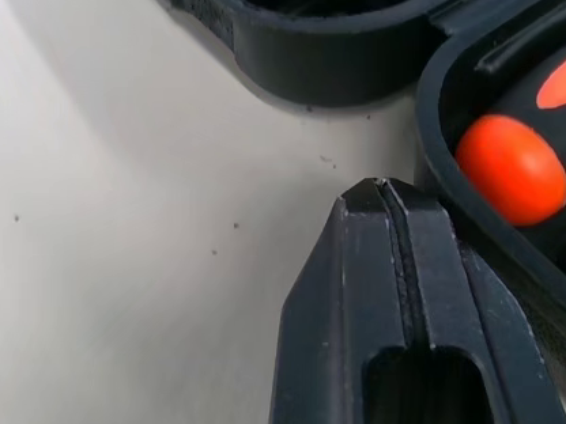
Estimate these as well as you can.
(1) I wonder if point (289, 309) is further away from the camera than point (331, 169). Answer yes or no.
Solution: no
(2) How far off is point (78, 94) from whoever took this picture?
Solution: 13.2 cm
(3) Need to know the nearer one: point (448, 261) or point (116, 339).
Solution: point (448, 261)
